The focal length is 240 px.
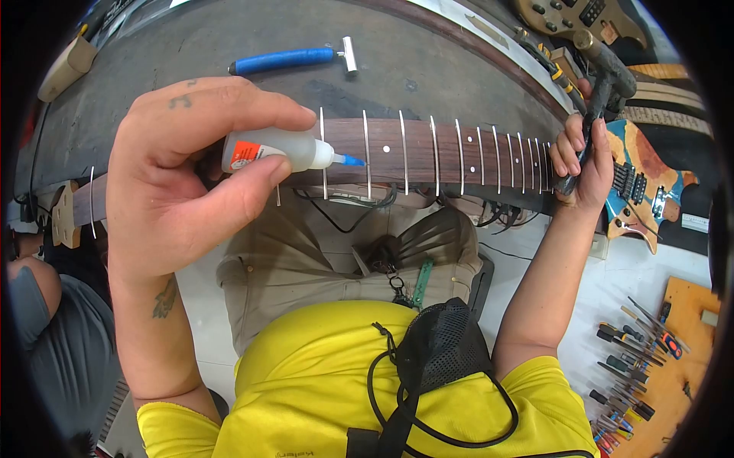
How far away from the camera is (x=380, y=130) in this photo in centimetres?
16.4

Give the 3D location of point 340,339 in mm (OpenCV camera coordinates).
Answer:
(-33, 122, 272)

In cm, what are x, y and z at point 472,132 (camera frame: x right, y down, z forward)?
(9.7, -10.1, 18.7)

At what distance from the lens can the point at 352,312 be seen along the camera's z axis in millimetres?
320

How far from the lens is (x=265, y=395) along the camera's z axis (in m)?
0.184

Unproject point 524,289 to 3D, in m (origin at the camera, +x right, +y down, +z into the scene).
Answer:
(0.233, 0.072, 0.287)

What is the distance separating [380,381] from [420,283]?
26.2 centimetres

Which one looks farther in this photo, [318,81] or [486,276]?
[486,276]

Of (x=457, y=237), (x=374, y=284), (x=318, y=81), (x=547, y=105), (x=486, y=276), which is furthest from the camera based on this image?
(x=486, y=276)

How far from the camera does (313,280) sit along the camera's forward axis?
0.400 meters

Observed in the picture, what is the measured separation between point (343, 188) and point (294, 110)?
0.451m

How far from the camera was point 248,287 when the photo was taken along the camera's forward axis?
1.116 ft

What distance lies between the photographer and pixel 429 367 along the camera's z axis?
0.191m

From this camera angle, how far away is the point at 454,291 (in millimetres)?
473

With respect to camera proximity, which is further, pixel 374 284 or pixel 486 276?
pixel 486 276

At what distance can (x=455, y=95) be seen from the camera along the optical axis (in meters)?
0.199

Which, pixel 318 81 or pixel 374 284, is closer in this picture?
pixel 318 81

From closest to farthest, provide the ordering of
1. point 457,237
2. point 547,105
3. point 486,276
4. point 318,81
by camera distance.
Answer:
1. point 318,81
2. point 547,105
3. point 457,237
4. point 486,276

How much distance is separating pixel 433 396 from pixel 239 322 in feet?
1.086

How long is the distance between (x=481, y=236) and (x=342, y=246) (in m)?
0.576

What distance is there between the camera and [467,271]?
1.653ft

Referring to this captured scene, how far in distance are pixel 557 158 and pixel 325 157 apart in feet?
0.841
